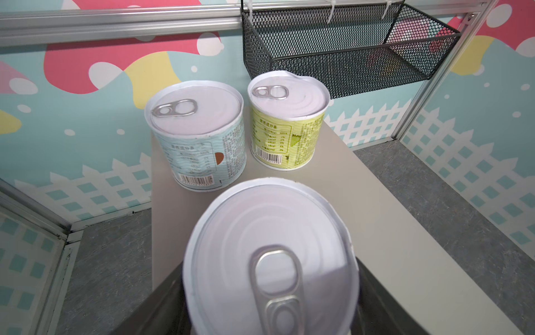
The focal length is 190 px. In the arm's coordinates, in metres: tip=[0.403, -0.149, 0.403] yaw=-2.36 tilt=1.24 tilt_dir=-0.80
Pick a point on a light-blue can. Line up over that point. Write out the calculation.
Light-blue can: pixel (199, 139)
Where the gripper would land: (269, 269)
Offset right in the picture: about -0.049 m
Offset up in the picture: about 0.073 m
Picture right, in the arm's axes = (cos(yaw), sin(yaw)) = (cos(-2.36), sin(-2.36)) = (-0.710, -0.704)
Picture up, in the arm's axes = (-sin(yaw), cos(yaw)) = (0.704, -0.710)
Move = offset right * picture right + offset up * picture up = -0.049 * (-0.710, -0.704) + 0.073 * (0.704, -0.710) = (0.086, -0.017) m
New position = tip + move = (0.403, -0.149) + (0.086, -0.017) = (0.489, -0.166) m
Distance to move = sqrt(0.086^2 + (-0.017)^2) = 0.088 m
Lined up already (within 0.02 m)? 0.088 >= 0.02, so no
